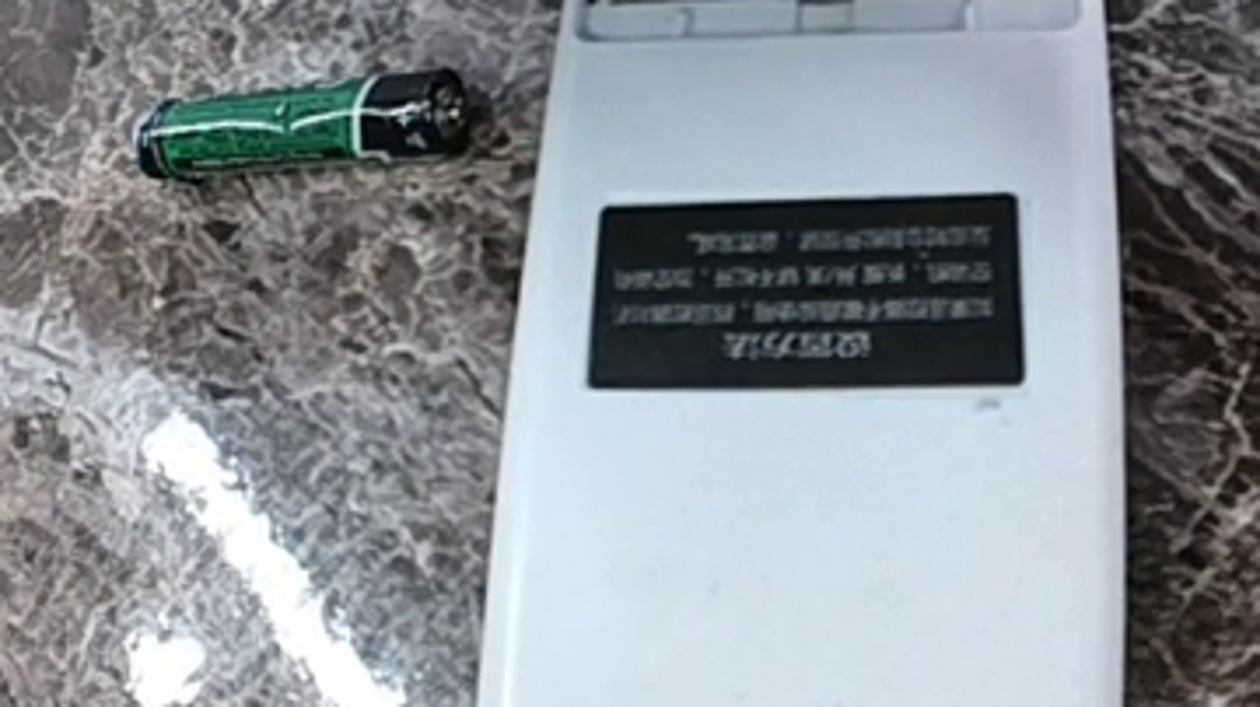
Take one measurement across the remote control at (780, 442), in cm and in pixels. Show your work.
Physical size ≈ 5.2 cm
Edge pixels: (502, 442), (1125, 442)
Size in the image = 1125 - 502 = 623 px
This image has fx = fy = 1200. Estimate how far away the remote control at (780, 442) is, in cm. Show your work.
Depth = focal length × physical size / size in the image = 1200 × 5.2 / 623 = 10.0 cm
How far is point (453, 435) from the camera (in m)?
0.12
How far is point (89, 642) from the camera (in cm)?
12.1
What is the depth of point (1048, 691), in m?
0.09
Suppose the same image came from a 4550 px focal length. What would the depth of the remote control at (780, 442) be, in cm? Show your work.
Depth = focal length × physical size / size in the image = 4550 × 5.2 / 623 = 38.0 cm
